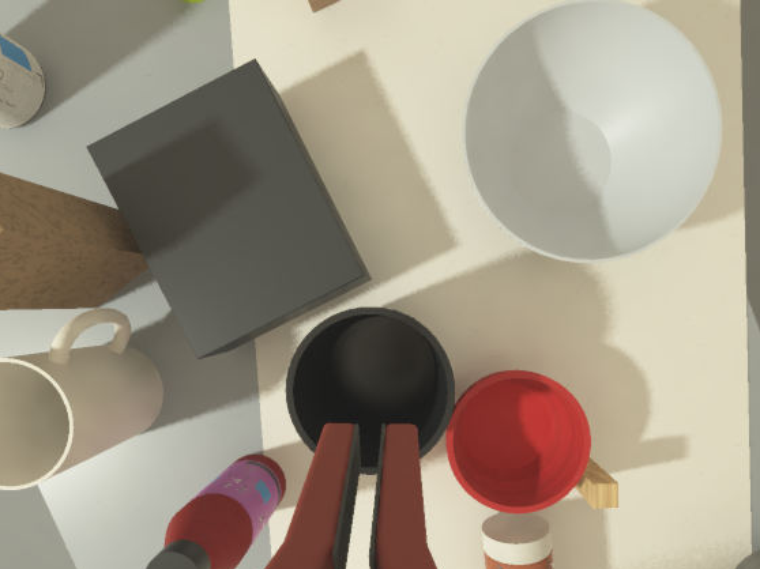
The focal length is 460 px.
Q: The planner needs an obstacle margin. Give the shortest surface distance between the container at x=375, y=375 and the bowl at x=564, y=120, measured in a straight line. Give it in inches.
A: 3 inches.
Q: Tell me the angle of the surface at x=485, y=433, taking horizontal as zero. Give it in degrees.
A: 0°.
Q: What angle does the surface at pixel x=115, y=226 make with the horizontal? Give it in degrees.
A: 90°.
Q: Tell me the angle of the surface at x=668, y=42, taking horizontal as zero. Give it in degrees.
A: 77°.
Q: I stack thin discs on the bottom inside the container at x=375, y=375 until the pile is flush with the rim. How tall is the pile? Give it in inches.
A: 4 inches.
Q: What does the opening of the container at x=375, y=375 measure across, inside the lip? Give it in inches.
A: 4 inches.
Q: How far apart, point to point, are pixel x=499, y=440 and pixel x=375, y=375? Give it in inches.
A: 4 inches.
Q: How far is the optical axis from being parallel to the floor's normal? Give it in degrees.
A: 5°.
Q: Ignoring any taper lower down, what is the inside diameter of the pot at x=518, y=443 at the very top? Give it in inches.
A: 4 inches.
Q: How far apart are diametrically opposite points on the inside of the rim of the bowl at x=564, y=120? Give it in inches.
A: 6 inches.
